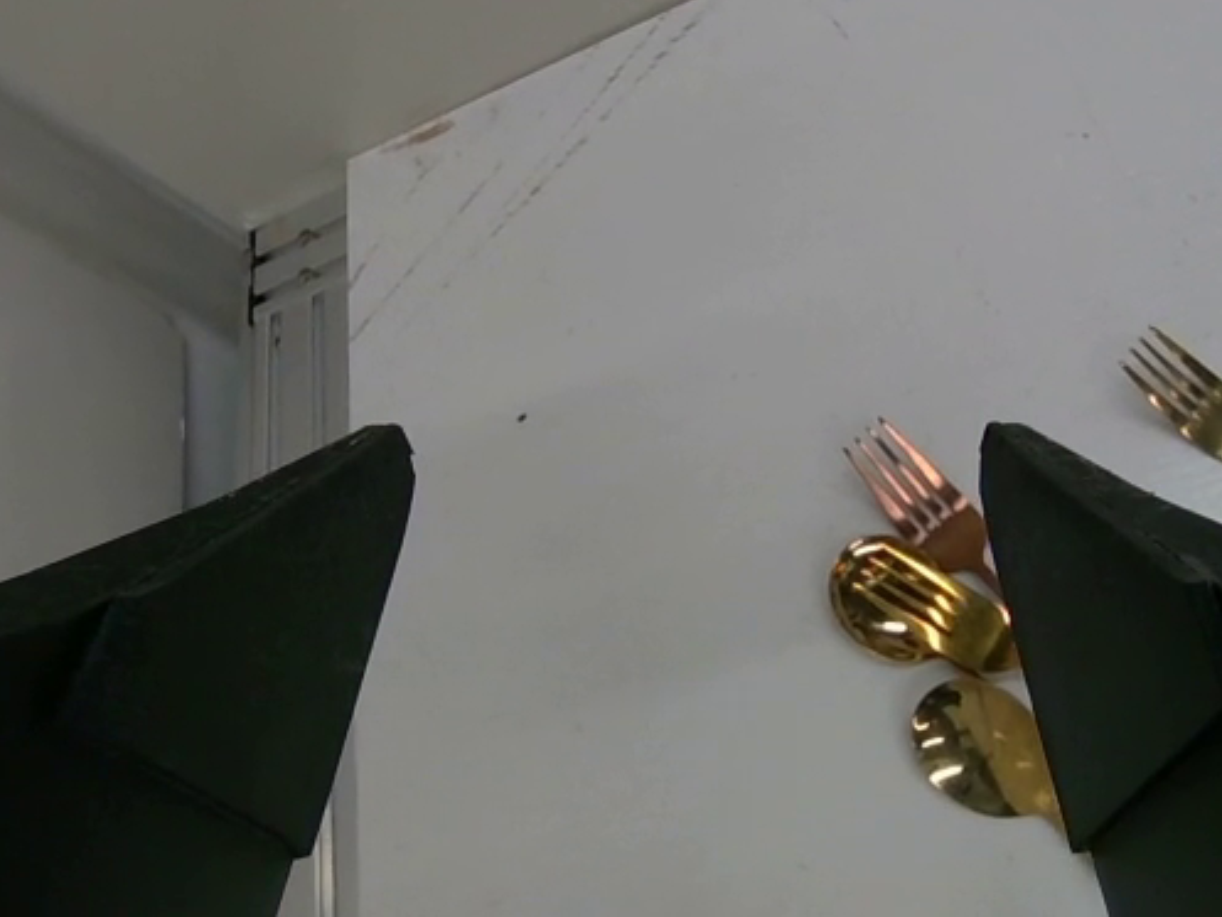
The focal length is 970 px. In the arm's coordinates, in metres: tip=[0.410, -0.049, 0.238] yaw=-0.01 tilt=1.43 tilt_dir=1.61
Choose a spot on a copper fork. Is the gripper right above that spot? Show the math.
Copper fork: pixel (918, 497)
Where the gripper would land: (929, 696)
Offset right in the image ~ 0.004 m
Offset up in the image ~ 0.070 m
Image right, in the arm's axes = (cos(yaw), sin(yaw)) = (cos(-0.01), sin(-0.01)) = (1.000, -0.010)
Image up, in the arm's axes = (-sin(yaw), cos(yaw)) = (0.010, 1.000)
Move = offset right * image right + offset up * image up = 0.004 * (1.000, -0.010) + 0.070 * (0.010, 1.000) = (0.005, 0.070) m
Target = tip + move = (0.410, -0.049) + (0.005, 0.070) = (0.415, 0.021) m
Distance to move = sqrt(0.005**2 + 0.070**2) = 0.070 m
Lined up (within 0.02 m)? 0.070 >= 0.02, so no
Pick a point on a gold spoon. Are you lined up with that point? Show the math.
Gold spoon: pixel (972, 731)
Where the gripper would land: (929, 696)
Offset right in the image ~ 0.013 m
Offset up in the image ~ -0.012 m
Image right, in the arm's axes = (cos(yaw), sin(yaw)) = (cos(-0.01), sin(-0.01)) = (1.000, -0.010)
Image up, in the arm's axes = (-sin(yaw), cos(yaw)) = (0.010, 1.000)
Move = offset right * image right + offset up * image up = 0.013 * (1.000, -0.010) + (-0.012) * (0.010, 1.000) = (0.013, -0.012) m
Target = tip + move = (0.410, -0.049) + (0.013, -0.012) = (0.423, -0.061) m
Distance to move = sqrt(0.013**2 + (-0.012)**2) = 0.018 m
Lined up (within 0.02 m)? 0.018 < 0.02, so yes
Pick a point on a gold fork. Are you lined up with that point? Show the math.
Gold fork: pixel (1213, 414)
Where the gripper would land: (929, 696)
Offset right in the image ~ 0.109 m
Offset up in the image ~ 0.086 m
Image right, in the arm's axes = (cos(yaw), sin(yaw)) = (cos(-0.01), sin(-0.01)) = (1.000, -0.010)
Image up, in the arm's axes = (-sin(yaw), cos(yaw)) = (0.010, 1.000)
Move = offset right * image right + offset up * image up = 0.109 * (1.000, -0.010) + 0.086 * (0.010, 1.000) = (0.110, 0.085) m
Target = tip + move = (0.410, -0.049) + (0.110, 0.085) = (0.520, 0.036) m
Distance to move = sqrt(0.110**2 + 0.085**2) = 0.139 m
Lined up (within 0.02 m)? 0.139 >= 0.02, so no
